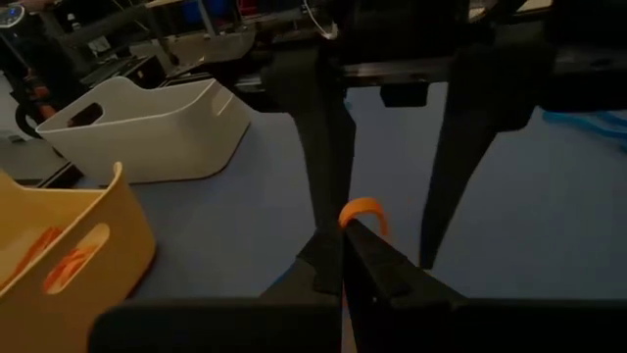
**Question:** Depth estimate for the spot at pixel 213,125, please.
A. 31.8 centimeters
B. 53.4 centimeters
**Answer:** A. 31.8 centimeters

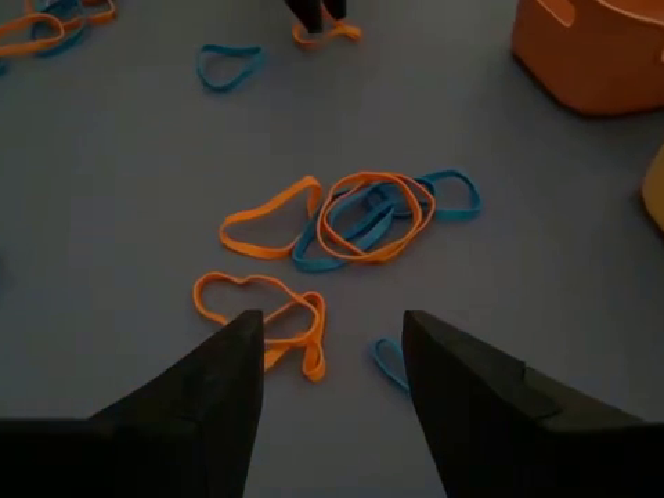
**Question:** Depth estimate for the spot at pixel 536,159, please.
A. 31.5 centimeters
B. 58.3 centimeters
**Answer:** A. 31.5 centimeters

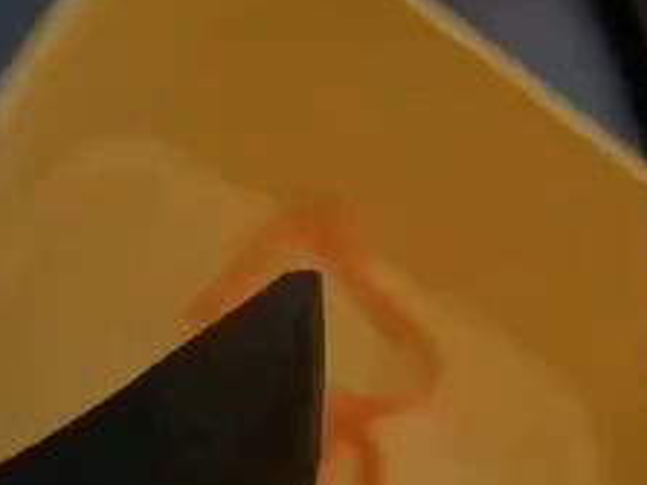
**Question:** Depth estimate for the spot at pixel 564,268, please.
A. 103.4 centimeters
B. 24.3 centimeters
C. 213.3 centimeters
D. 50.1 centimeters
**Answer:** B. 24.3 centimeters

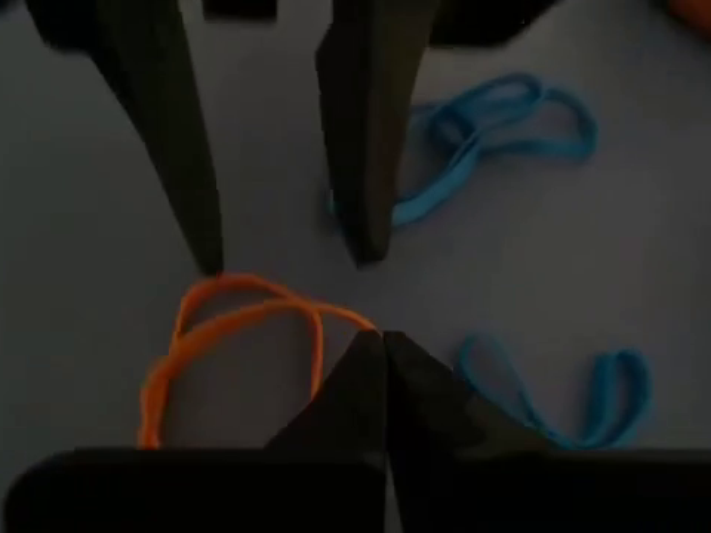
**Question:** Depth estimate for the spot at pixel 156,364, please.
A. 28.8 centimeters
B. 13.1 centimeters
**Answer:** B. 13.1 centimeters

